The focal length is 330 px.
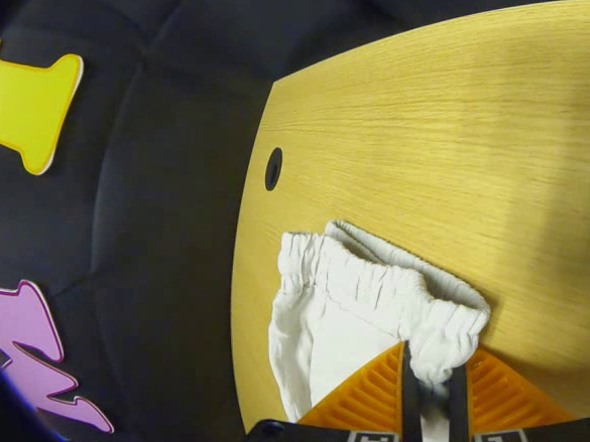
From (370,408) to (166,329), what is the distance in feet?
1.757

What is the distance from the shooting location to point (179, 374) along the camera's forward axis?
540mm

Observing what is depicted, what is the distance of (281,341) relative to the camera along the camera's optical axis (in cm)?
18.8

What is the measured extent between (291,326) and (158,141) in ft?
1.290

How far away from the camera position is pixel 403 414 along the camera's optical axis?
7.6 cm

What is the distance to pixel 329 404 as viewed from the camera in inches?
3.44

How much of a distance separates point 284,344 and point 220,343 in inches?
19.31

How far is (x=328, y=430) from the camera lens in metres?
0.066

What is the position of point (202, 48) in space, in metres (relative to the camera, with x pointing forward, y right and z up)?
(0.439, -0.179, 0.295)

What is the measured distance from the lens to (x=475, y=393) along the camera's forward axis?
76 mm

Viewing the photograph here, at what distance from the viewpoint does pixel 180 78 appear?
0.440m

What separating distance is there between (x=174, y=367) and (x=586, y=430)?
63.9cm

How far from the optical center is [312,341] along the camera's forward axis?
0.188 meters

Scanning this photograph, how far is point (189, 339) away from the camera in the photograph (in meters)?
0.562

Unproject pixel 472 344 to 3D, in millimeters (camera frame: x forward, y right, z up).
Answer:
(95, 59, -53)

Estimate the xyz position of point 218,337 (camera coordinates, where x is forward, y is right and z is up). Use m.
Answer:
(0.607, -0.174, -0.258)
